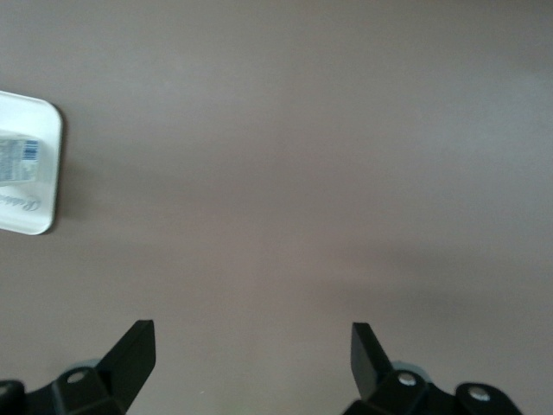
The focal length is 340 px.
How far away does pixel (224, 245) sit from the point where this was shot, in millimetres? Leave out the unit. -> 554
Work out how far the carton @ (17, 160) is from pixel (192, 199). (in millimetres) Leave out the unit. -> 268
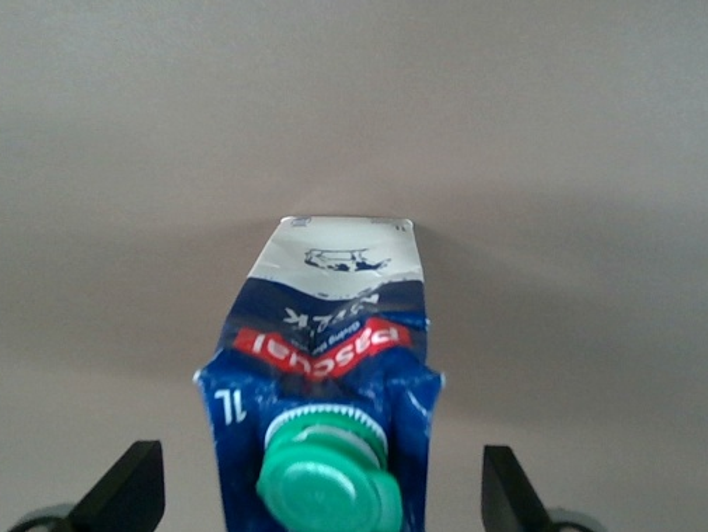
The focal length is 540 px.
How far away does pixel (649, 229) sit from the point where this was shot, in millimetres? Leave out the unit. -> 304
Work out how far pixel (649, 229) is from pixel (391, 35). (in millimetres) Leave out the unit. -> 180
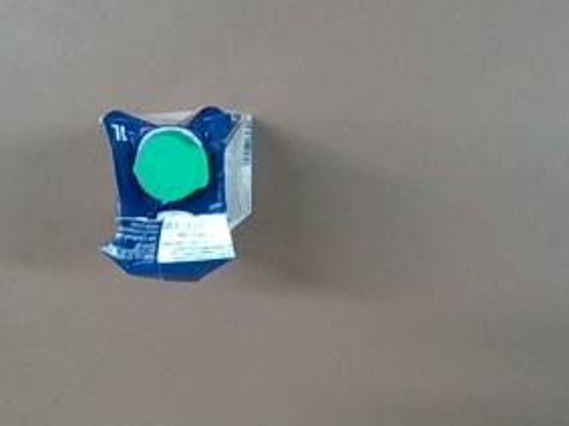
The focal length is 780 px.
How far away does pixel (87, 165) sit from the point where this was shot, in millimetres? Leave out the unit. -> 548
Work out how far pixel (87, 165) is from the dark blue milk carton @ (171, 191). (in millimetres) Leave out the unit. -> 219
